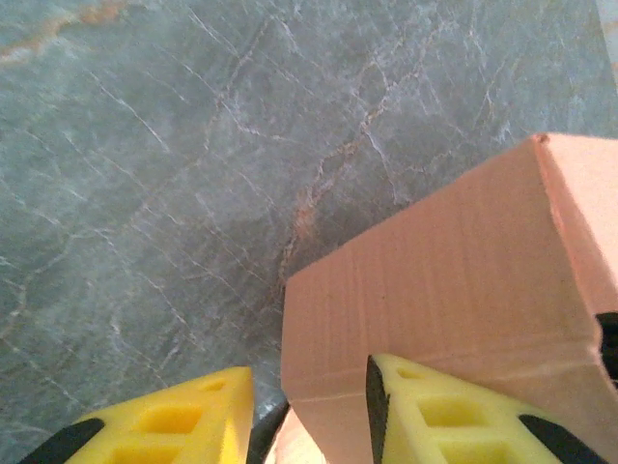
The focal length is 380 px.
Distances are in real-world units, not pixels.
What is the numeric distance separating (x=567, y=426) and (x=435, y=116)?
197mm

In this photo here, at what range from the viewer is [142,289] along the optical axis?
0.391ft

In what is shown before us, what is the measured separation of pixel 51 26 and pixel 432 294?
0.129m

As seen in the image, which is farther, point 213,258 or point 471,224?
point 213,258

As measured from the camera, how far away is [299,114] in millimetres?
164

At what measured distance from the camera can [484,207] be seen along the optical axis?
0.081 metres

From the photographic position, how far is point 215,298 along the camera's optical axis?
134mm

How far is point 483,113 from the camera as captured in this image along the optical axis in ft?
0.873

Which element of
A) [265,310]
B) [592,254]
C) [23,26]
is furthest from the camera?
[265,310]

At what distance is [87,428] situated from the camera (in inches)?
2.43

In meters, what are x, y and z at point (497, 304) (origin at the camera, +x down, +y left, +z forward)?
(0.014, -0.038, 0.073)

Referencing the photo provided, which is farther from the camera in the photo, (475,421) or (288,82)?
(288,82)

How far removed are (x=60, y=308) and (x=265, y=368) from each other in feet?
0.237

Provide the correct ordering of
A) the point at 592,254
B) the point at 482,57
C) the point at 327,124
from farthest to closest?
1. the point at 482,57
2. the point at 327,124
3. the point at 592,254

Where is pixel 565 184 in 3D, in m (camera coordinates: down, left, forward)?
(-0.009, -0.048, 0.070)

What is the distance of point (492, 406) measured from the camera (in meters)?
0.066

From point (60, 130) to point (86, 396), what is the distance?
0.077 meters

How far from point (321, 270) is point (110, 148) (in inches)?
3.09

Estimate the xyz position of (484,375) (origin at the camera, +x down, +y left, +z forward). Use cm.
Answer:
(2.8, -3.5, 7.3)

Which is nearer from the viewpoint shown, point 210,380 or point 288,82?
point 210,380

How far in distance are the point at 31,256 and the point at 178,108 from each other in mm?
65

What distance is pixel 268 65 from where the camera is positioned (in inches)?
6.16

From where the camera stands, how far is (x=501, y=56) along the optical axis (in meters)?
0.293
